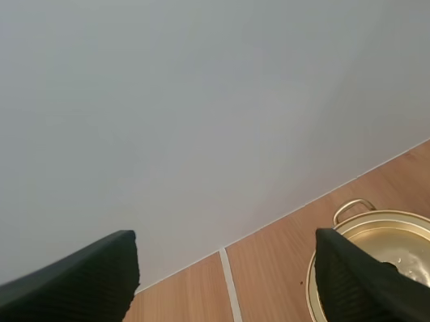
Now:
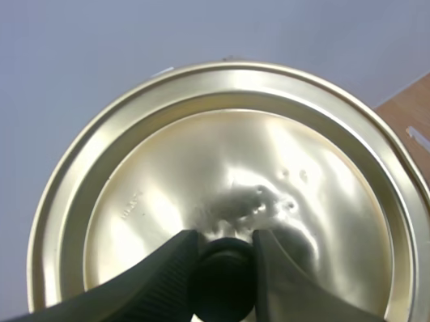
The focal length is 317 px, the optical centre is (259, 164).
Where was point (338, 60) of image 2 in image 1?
[421, 63]
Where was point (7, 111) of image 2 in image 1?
[159, 78]
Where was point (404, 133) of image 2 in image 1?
out of view
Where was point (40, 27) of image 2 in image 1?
[191, 17]
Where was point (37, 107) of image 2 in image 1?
[177, 78]
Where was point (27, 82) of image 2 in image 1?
[175, 57]
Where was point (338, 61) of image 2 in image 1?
[421, 64]
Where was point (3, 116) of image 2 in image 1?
[156, 82]
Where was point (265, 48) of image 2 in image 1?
[351, 45]
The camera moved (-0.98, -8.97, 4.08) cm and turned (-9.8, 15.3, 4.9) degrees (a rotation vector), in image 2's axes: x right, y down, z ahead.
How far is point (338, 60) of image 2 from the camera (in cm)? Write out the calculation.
Match in image 1: (421, 63)
Lens distortion: small
Corrected for the turn = (421, 63) rotated by (9.8, -15.3, -4.9) degrees = (322, 2)
Parallax in y = 2 − 60 = -58 px
Pixels from centre = 2 − 164 = -162 px
Depth = (focal length × move down − pixels from centre × move ahead) / parallax = (317 × (-8.97) − (-162) × 4.08) / (-58) = (-2843.49 − (-660.96)) / (-58) = -2182.53 / (-58) = 37.6 cm
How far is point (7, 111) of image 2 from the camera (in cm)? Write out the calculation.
Match in image 1: (159, 78)
Lens distortion: small
Corrected for the turn = (159, 78) rotated by (9.8, -15.3, -4.9) degrees = (31, 14)
Parallax in y = 14 − 111 = -97 px
Pixels from centre = 14 − 164 = -150 px
Depth = (focal length × move down − pixels from centre × move ahead) / parallax = (317 × (-8.97) − (-150) × 4.08) / (-97) = (-2843.49 − (-612)) / (-97) = -2231.49 / (-97) = 23.0 cm
